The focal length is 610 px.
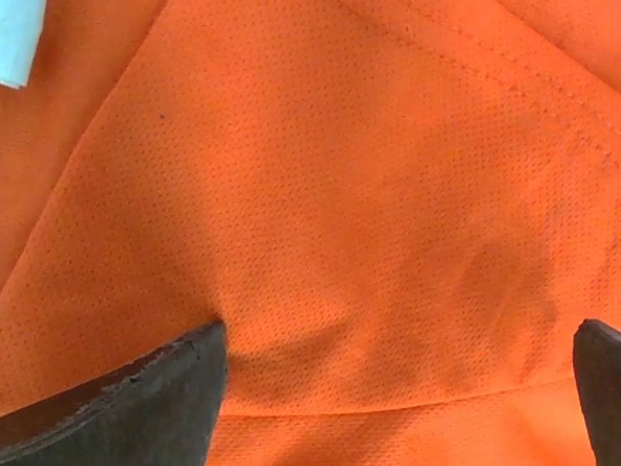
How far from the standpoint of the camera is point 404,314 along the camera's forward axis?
0.502 ft

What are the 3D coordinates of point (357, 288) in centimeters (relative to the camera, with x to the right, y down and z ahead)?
(1.2, 1.4, 15.1)

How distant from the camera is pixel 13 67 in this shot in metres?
0.129

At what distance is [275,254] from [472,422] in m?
0.073

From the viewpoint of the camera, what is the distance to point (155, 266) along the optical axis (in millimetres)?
144

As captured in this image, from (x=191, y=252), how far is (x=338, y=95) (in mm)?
49

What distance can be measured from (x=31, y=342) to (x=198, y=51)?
7.2 centimetres

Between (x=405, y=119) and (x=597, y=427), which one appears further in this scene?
(x=405, y=119)

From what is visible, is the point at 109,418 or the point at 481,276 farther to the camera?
the point at 481,276

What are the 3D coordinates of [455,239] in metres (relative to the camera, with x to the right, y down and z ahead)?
(0.037, 0.002, 0.152)

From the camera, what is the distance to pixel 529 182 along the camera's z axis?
14.8 cm

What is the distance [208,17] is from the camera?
0.134 meters

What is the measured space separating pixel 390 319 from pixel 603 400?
55 mm

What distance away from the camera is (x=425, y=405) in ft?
0.522

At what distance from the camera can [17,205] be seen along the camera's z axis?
5.59 inches

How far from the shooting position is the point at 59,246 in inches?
5.50

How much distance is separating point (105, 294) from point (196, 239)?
23 mm

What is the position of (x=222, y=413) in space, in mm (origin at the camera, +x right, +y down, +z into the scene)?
(-21, 44, 152)

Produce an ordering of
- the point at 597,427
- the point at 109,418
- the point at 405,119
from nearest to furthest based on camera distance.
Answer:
the point at 109,418, the point at 597,427, the point at 405,119

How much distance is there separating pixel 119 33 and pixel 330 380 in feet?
0.301

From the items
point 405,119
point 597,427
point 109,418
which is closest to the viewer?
point 109,418

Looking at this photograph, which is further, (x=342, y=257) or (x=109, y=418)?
(x=342, y=257)

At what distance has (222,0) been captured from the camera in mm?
133
